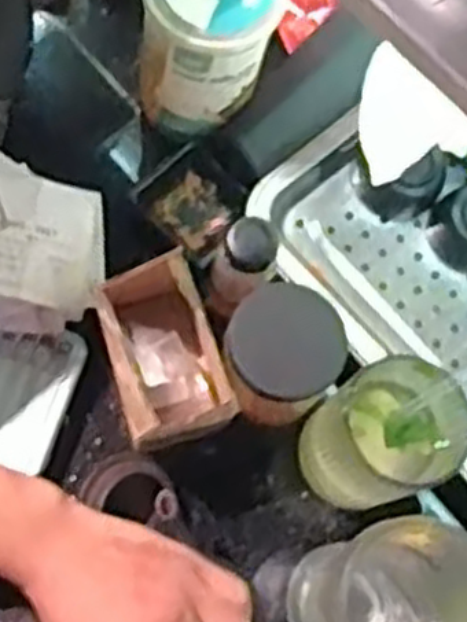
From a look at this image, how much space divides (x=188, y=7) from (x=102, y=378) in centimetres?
24.7

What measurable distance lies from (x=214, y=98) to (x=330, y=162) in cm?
9.4

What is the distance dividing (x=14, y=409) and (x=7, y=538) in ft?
0.394

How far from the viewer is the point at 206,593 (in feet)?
1.721

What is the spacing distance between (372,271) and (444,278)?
48 millimetres

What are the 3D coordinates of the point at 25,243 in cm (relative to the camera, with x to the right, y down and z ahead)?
(-13.0, -4.2, 60.5)

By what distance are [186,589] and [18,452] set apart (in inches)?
6.09

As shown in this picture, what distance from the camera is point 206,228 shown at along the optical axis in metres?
0.688

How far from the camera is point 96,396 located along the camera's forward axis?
25.57 inches

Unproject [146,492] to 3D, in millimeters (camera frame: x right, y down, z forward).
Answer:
(-53, 106, 596)

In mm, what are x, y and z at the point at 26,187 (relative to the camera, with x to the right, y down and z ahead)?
(-133, -79, 622)

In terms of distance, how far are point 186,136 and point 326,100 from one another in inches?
3.95

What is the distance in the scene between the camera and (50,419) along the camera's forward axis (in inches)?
24.53

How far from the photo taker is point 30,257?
60.4 cm

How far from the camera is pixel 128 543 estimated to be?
1.775ft

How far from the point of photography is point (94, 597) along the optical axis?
509 millimetres

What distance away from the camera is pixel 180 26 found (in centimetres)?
57.2

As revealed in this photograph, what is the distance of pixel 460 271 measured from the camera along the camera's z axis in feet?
2.251
